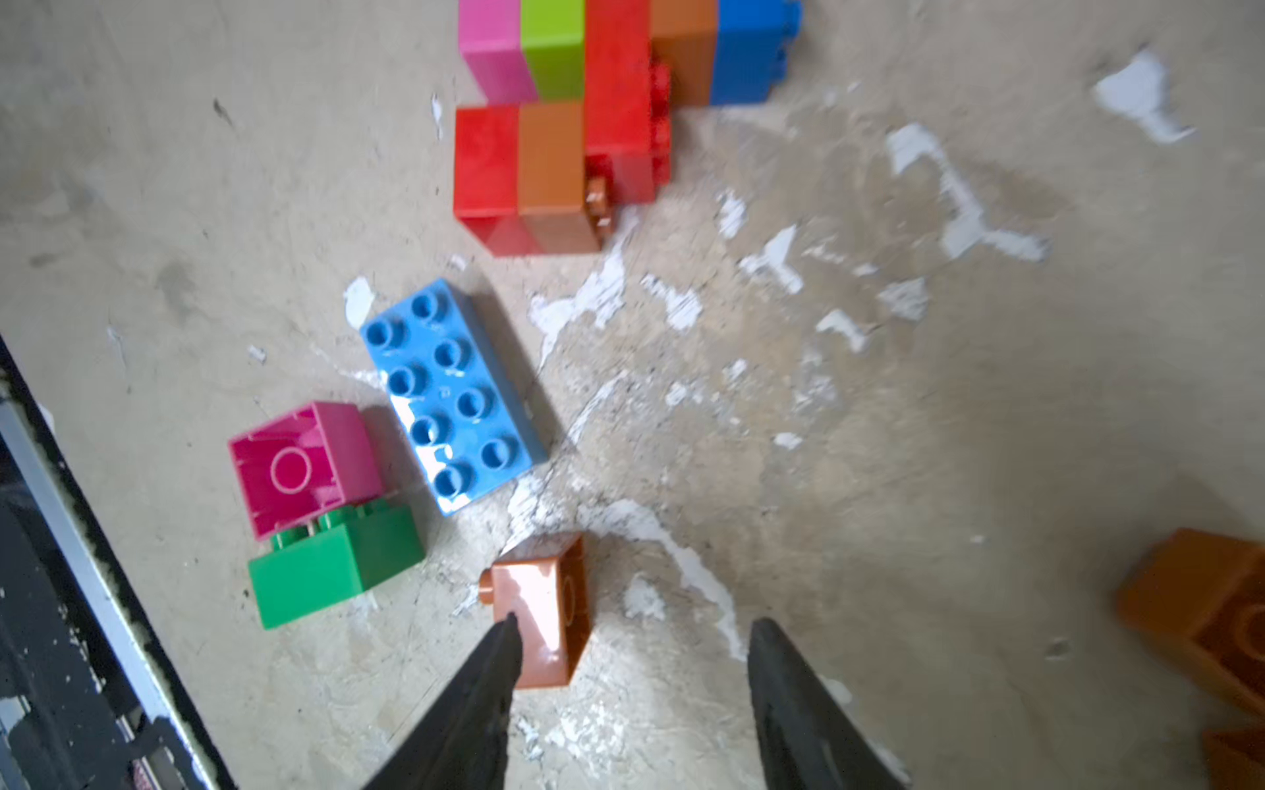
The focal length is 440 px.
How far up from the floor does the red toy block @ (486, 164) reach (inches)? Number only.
1.2
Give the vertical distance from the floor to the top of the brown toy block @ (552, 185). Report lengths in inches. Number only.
1.3
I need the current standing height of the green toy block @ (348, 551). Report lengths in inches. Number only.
1.2
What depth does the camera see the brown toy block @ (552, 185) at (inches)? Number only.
5.0
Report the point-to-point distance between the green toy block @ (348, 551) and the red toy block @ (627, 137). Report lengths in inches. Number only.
5.3
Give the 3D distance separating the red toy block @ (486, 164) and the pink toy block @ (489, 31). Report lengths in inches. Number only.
1.5
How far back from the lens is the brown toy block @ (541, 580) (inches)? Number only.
4.7
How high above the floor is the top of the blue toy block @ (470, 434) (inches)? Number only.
0.9
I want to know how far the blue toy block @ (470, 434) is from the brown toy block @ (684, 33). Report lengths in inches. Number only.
5.0
